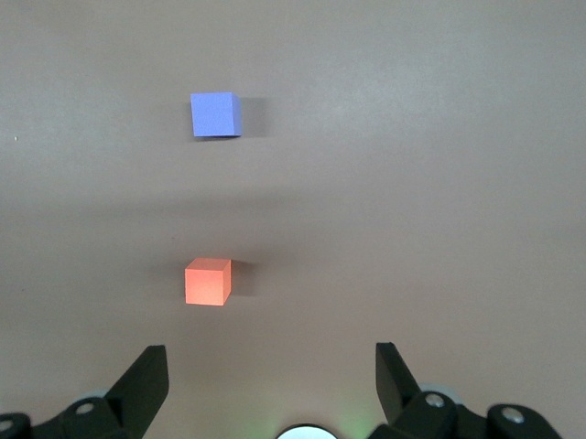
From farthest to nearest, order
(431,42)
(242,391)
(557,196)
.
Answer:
1. (242,391)
2. (557,196)
3. (431,42)

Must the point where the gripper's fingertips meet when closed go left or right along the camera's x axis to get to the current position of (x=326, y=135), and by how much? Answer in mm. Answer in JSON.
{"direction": "right", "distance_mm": 61}

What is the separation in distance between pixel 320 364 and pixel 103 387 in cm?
42.8

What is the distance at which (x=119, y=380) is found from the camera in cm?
11.9

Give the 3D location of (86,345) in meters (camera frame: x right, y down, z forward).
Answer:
(-0.398, 0.237, 0.669)

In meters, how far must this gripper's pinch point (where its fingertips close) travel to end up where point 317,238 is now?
0.45

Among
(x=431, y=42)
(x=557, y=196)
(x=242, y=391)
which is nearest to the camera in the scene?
(x=431, y=42)

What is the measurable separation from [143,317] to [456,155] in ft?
2.02

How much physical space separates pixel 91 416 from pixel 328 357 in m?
0.60

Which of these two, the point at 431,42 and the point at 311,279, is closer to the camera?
the point at 431,42

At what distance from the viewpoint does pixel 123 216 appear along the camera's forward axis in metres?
0.61

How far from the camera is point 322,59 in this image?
1.779 feet

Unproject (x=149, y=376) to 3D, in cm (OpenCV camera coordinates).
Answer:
(-5.5, 5.8, 13.2)

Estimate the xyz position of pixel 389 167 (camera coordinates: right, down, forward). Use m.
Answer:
(0.153, -0.086, 0.575)

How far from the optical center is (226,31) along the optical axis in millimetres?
538

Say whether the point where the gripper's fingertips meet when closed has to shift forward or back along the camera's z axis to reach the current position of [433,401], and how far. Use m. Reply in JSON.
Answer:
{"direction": "back", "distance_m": 0.061}

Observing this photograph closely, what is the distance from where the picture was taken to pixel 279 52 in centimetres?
54.2

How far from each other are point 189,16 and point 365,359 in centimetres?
65.1

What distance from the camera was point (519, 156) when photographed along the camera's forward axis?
563 mm

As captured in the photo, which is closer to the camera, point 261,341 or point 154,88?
point 154,88

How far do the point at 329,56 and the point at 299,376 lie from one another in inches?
22.14

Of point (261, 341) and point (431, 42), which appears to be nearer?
point (431, 42)

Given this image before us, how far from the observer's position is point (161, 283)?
25.01 inches

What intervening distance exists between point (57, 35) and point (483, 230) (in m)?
0.76

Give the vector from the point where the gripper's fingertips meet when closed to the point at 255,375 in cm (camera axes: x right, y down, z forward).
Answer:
(-6.4, 23.4, 50.6)

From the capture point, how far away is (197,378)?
676 millimetres

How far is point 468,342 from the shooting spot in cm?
63.8
